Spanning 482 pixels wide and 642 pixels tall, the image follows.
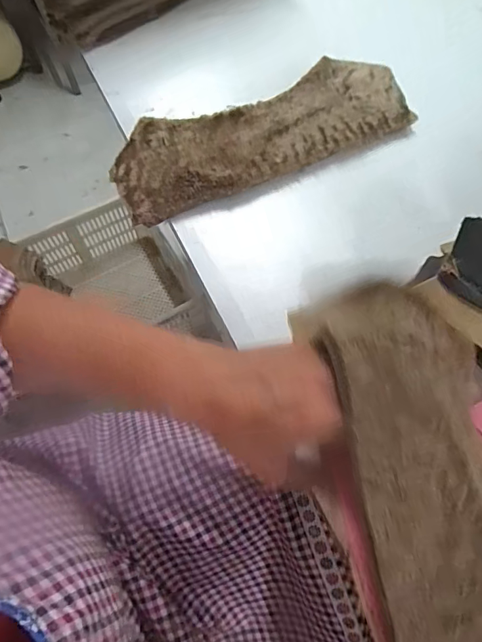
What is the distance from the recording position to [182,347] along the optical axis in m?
0.30

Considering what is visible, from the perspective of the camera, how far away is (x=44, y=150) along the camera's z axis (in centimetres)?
163.3

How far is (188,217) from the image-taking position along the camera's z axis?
0.47m

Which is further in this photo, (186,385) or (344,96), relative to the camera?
(344,96)

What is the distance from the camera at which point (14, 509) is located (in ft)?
0.87

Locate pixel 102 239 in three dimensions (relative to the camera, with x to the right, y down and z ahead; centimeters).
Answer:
(-39.9, -23.4, 125.8)

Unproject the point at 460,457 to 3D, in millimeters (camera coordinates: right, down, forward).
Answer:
(124, 78, 247)

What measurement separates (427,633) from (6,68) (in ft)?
6.90

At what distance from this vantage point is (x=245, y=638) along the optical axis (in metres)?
0.44

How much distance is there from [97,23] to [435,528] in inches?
28.08

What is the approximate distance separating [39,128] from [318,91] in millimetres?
1532

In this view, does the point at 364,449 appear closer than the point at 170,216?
Yes

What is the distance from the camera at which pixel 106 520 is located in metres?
0.39

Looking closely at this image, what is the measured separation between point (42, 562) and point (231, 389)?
0.14 m

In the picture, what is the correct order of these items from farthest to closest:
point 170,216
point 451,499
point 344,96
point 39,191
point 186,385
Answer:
point 39,191, point 344,96, point 170,216, point 186,385, point 451,499

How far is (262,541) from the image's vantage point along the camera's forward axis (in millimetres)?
402

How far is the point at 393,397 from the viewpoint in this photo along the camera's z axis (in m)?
0.25

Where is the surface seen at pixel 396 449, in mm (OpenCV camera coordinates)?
(86, 70, 239)

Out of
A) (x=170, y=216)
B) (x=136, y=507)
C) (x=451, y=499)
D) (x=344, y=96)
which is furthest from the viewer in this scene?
(x=344, y=96)

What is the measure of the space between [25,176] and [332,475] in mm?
1624

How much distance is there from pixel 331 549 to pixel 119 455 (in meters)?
0.22

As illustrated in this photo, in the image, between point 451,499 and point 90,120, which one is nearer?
point 451,499

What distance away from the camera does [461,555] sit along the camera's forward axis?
0.22 m
